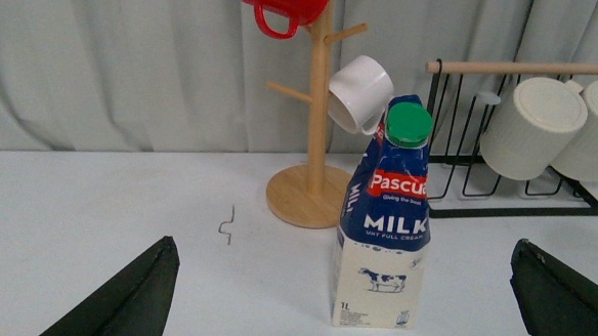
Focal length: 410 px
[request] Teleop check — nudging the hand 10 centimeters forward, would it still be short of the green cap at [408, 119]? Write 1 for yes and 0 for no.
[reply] 1
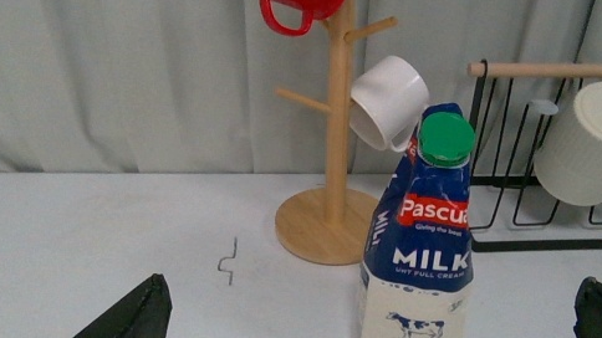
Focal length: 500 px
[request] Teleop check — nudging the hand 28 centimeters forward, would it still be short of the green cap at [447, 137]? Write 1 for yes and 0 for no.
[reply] 0
